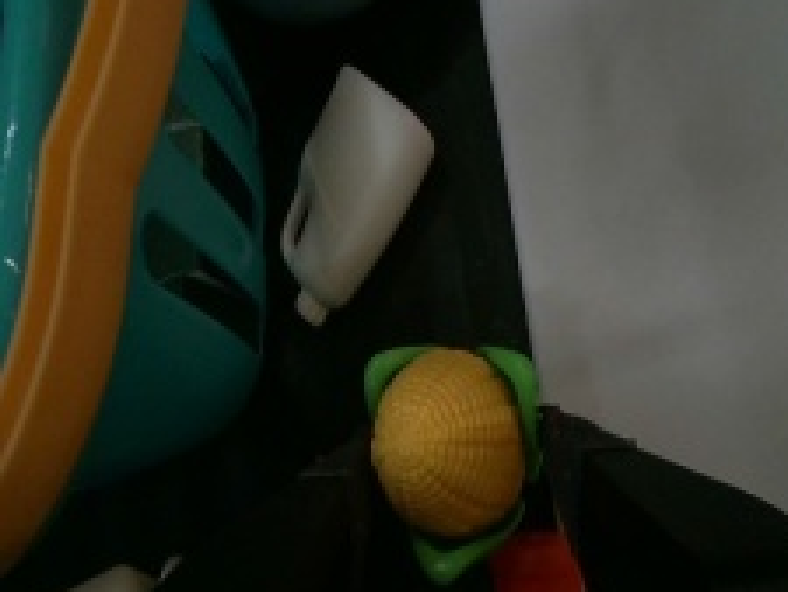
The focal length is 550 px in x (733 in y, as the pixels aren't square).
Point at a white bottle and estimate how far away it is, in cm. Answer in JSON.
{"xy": [365, 159], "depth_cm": 19.2}
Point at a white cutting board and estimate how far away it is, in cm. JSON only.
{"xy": [698, 103], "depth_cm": 18.6}
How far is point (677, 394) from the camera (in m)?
0.177
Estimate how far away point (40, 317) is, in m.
0.099
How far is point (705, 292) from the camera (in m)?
0.179
